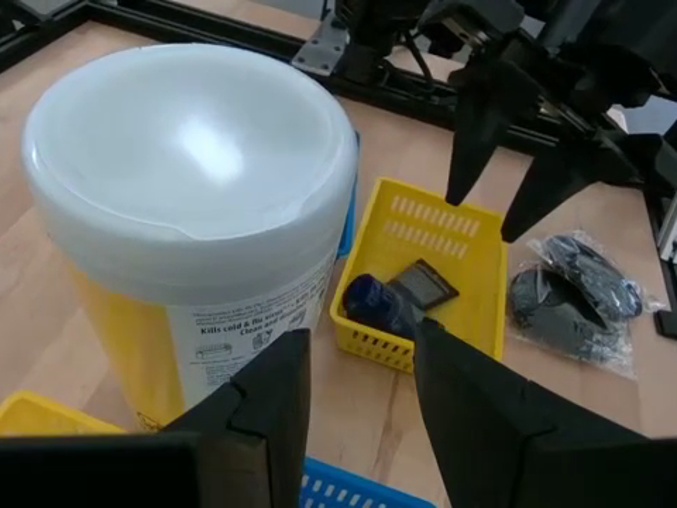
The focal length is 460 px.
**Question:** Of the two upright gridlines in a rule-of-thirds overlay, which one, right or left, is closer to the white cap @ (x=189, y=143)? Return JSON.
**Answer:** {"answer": "left"}

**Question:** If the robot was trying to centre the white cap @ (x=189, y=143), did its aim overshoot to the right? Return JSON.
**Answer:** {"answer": "yes"}

